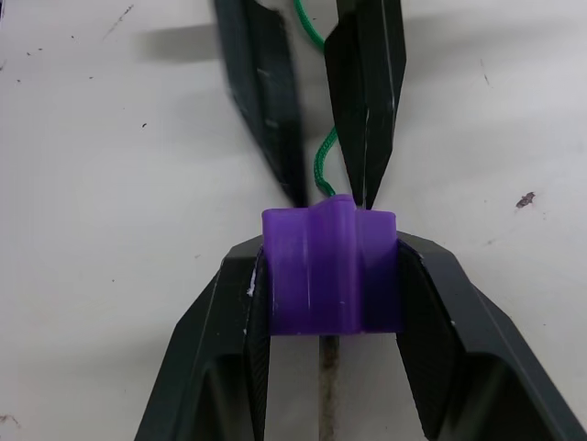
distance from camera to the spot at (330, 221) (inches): 3.0
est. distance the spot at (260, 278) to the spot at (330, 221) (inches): 0.8
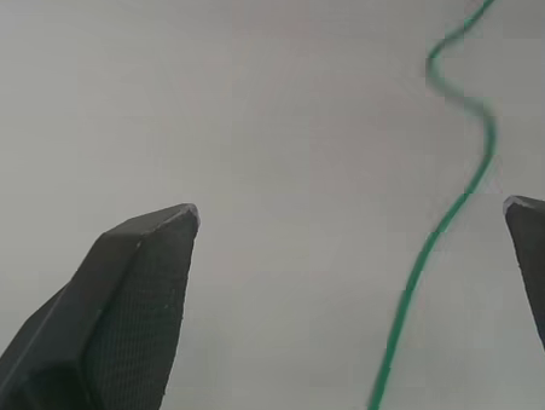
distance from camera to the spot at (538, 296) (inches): 3.3
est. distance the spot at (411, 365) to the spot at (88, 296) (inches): 4.4
